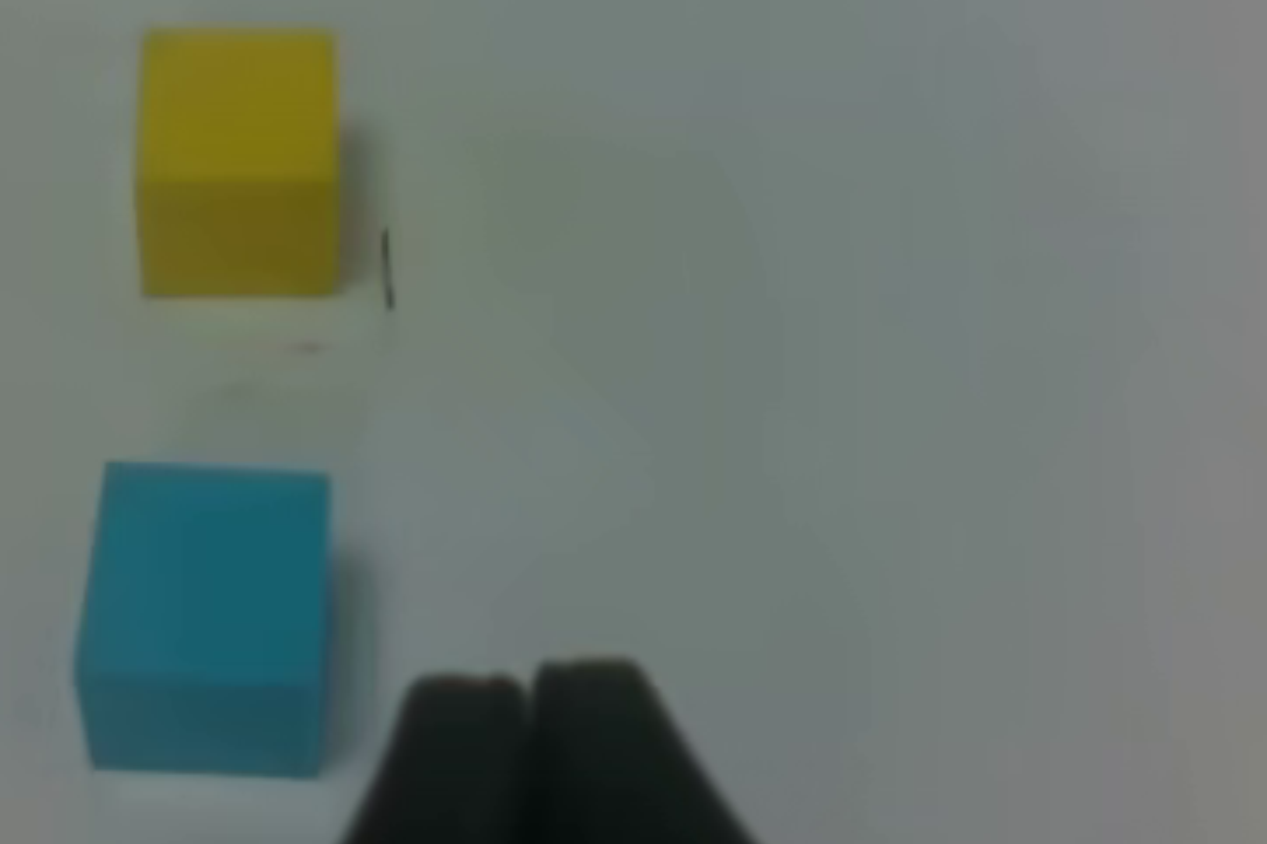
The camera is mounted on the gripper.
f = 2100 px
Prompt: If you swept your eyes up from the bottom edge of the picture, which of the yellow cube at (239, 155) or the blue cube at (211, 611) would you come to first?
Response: the blue cube

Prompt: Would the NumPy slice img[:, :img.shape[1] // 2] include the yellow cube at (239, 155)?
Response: yes

